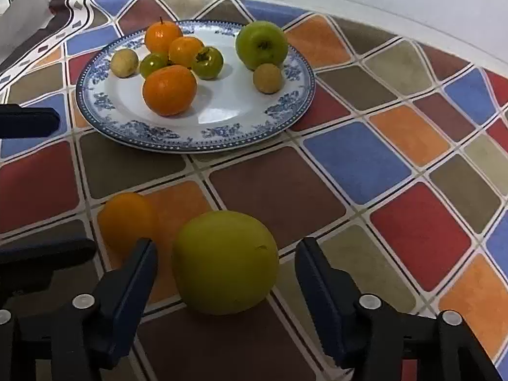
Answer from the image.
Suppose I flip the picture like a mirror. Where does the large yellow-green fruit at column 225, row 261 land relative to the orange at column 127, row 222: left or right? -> left
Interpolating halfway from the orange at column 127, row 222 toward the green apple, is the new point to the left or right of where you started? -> right
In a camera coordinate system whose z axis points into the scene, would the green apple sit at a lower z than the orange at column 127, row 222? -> no
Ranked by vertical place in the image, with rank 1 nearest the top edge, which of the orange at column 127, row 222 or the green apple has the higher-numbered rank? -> the orange
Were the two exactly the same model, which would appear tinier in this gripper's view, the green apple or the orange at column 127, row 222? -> the green apple
